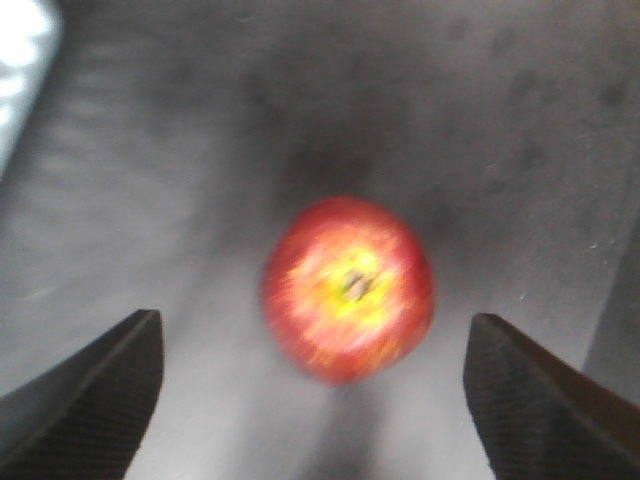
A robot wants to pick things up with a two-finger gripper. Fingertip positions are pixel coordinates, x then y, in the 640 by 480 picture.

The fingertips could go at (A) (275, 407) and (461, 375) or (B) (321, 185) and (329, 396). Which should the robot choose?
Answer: B

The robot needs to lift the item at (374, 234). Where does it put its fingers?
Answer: [[293, 198], [404, 378]]

